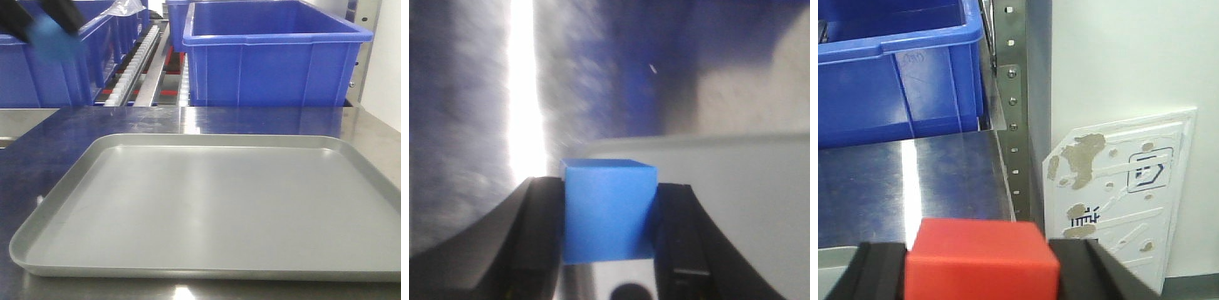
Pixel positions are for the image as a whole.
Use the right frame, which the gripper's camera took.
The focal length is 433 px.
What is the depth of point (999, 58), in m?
0.667
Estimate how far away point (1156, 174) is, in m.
0.937
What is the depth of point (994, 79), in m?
0.683
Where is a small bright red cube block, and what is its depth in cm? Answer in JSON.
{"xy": [980, 294], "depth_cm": 8.9}
